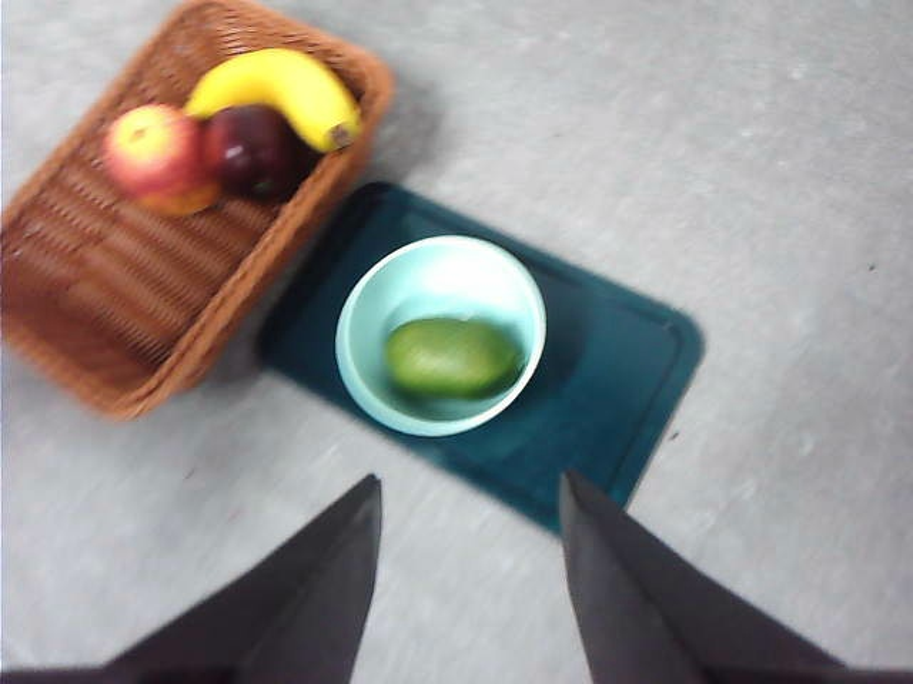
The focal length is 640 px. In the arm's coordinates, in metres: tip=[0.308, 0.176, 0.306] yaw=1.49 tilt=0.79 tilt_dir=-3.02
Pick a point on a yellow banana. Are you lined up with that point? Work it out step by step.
Yellow banana: pixel (277, 90)
Where the gripper would land, going straight down: (557, 575)
Gap right in the picture ≈ -0.165 m
Gap up in the picture ≈ 0.294 m
Picture right, in the arm's axes = (cos(yaw), sin(yaw)) = (cos(1.49), sin(1.49)) = (0.081, 0.997)
Picture up, in the arm's axes = (-sin(yaw), cos(yaw)) = (-0.997, 0.081)
Move = gap right · picture right + gap up · picture up = -0.165 · (0.081, 0.997) + 0.294 · (-0.997, 0.081) = (-0.306, -0.141) m
New position = tip + move = (0.308, 0.176) + (-0.306, -0.141) = (0.002, 0.035) m
Length of the move = √((-0.306)² + (-0.141)²) = 0.337 m
Lined up (within 0.02 m)? 0.337 ≥ 0.02, so no
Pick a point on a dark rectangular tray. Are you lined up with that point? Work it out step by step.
Dark rectangular tray: pixel (614, 386)
Where the gripper would land, going straight down: (557, 575)
Gap right in the picture ≈ 0.040 m
Gap up in the picture ≈ 0.111 m
Picture right, in the arm's axes = (cos(yaw), sin(yaw)) = (cos(1.49), sin(1.49)) = (0.081, 0.997)
Picture up, in the arm's axes = (-sin(yaw), cos(yaw)) = (-0.997, 0.081)
Move = gap right · picture right + gap up · picture up = 0.040 · (0.081, 0.997) + 0.111 · (-0.997, 0.081) = (-0.107, 0.049) m
New position = tip + move = (0.308, 0.176) + (-0.107, 0.049) = (0.201, 0.225) m
Length of the move = √((-0.107)² + 0.049²) = 0.118 m
Lined up (within 0.02 m)? 0.118 ≥ 0.02, so no
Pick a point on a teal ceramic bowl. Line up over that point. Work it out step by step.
Teal ceramic bowl: pixel (375, 307)
Where the gripper would land, going straight down: (557, 575)
Gap right in the picture ≈ -0.102 m
Gap up in the picture ≈ 0.152 m
Picture right, in the arm's axes = (cos(yaw), sin(yaw)) = (cos(1.49), sin(1.49)) = (0.081, 0.997)
Picture up, in the arm's axes = (-sin(yaw), cos(yaw)) = (-0.997, 0.081)
Move = gap right · picture right + gap up · picture up = -0.102 · (0.081, 0.997) + 0.152 · (-0.997, 0.081) = (-0.160, -0.089) m
New position = tip + move = (0.308, 0.176) + (-0.160, -0.089) = (0.148, 0.087) m
Length of the move = √((-0.160)² + (-0.089)²) = 0.183 m
Lined up already (within 0.02 m)? 0.183 ≥ 0.02, so no
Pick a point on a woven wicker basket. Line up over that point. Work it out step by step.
Woven wicker basket: pixel (127, 270)
Where the gripper would land, going straight down: (557, 575)
Gap right in the picture ≈ -0.302 m
Gap up in the picture ≈ 0.207 m
Picture right, in the arm's axes = (cos(yaw), sin(yaw)) = (cos(1.49), sin(1.49)) = (0.081, 0.997)
Picture up, in the arm's axes = (-sin(yaw), cos(yaw)) = (-0.997, 0.081)
Move = gap right · picture right + gap up · picture up = -0.302 · (0.081, 0.997) + 0.207 · (-0.997, 0.081) = (-0.231, -0.284) m
New position = tip + move = (0.308, 0.176) + (-0.231, -0.284) = (0.077, -0.108) m
Length of the move = √((-0.231)² + (-0.284)²) = 0.366 m
Lined up already (within 0.02 m)? 0.366 ≥ 0.02, so no
